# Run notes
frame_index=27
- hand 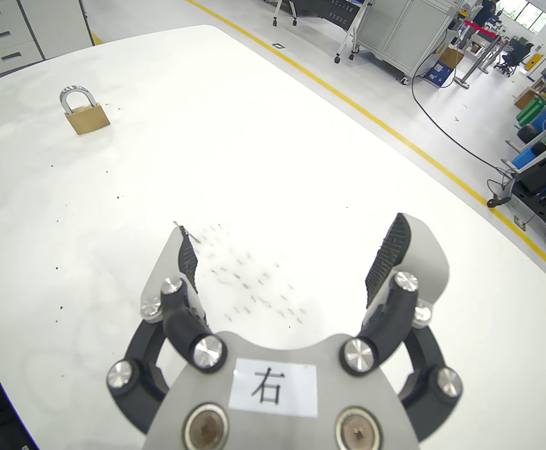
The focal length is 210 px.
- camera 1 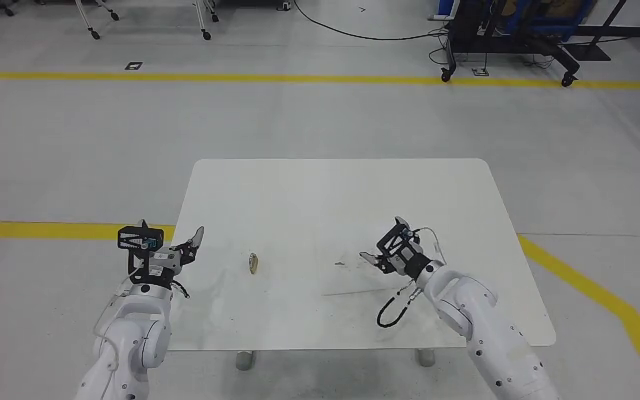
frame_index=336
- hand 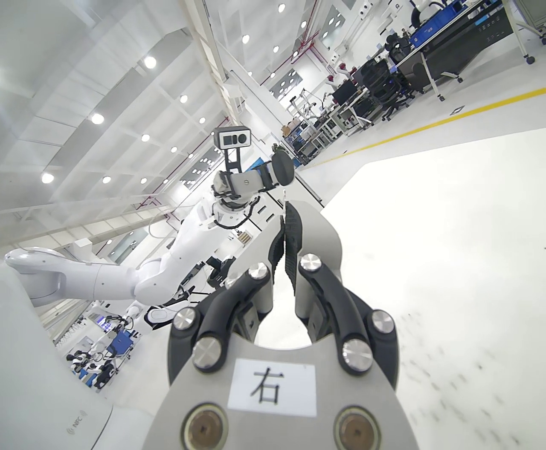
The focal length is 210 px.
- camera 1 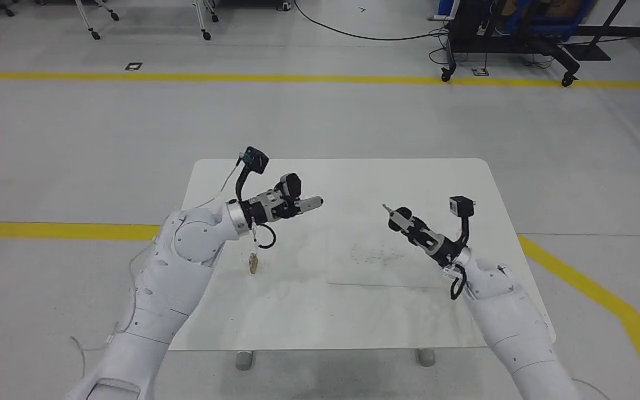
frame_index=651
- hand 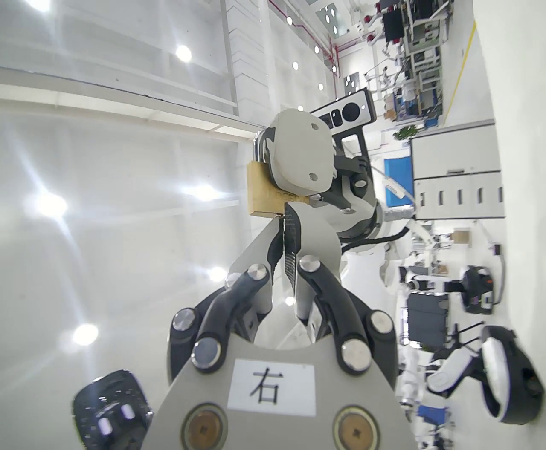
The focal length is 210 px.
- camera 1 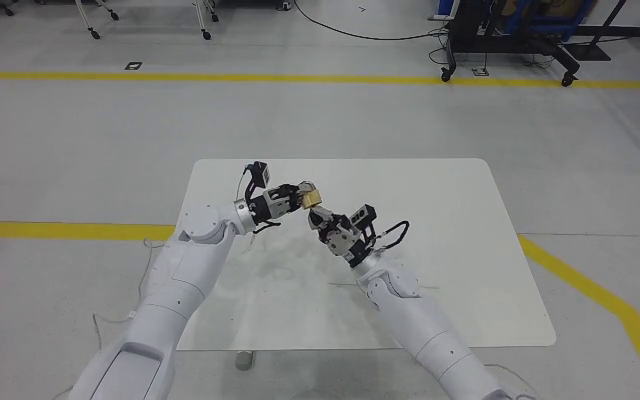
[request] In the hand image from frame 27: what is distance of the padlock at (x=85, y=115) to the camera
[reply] 25.8 centimeters.
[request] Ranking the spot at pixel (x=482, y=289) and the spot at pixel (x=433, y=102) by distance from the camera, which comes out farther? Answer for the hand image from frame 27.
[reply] The spot at pixel (x=433, y=102).
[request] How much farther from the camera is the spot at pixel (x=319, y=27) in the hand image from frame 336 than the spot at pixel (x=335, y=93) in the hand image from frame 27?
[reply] 362.9 centimeters.
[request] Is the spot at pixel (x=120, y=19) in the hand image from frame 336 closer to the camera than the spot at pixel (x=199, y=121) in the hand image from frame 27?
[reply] No.
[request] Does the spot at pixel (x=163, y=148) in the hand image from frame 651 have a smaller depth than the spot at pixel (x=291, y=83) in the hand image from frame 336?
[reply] Yes.
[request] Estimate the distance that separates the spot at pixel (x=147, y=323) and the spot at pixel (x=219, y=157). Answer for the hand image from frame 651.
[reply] 332.5 centimeters.
